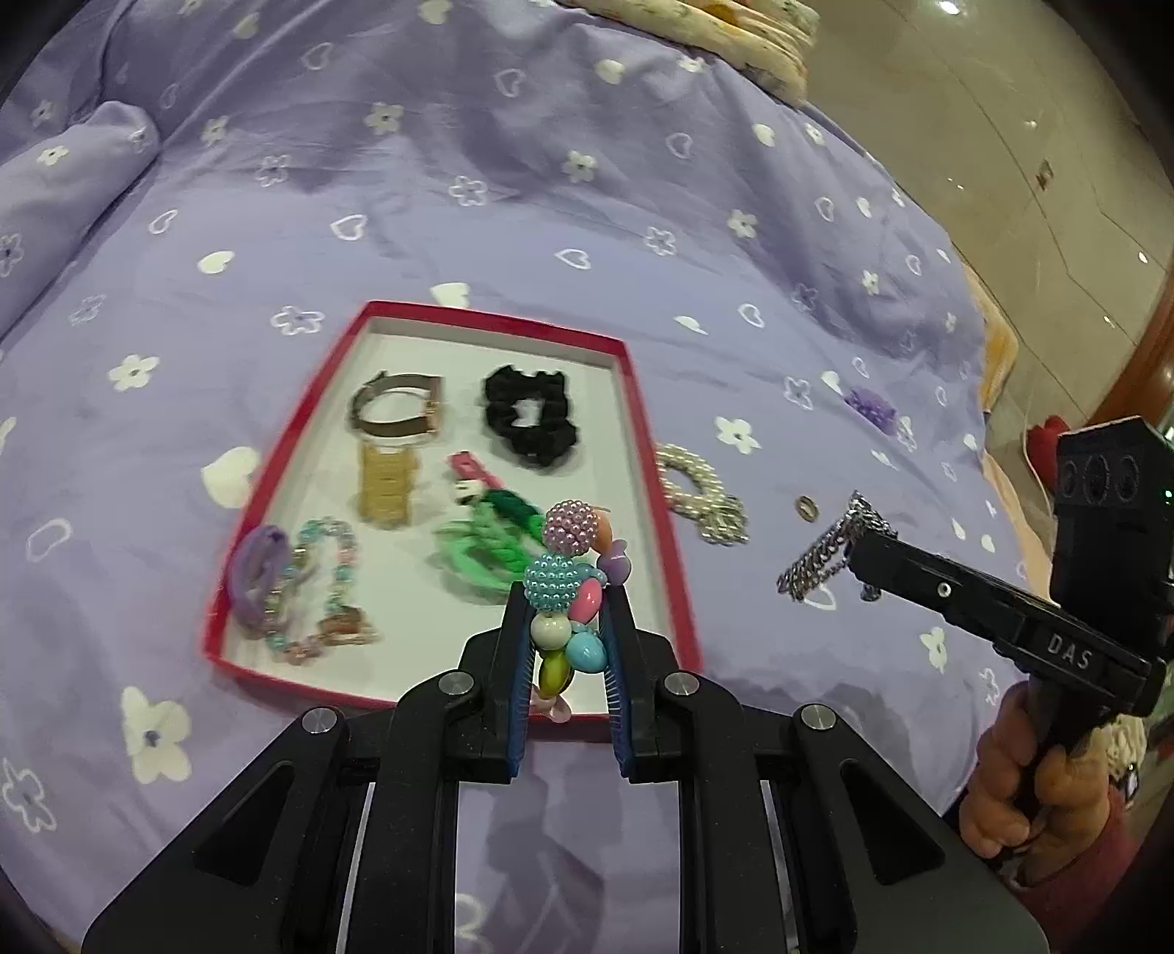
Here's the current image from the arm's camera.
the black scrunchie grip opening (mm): 53
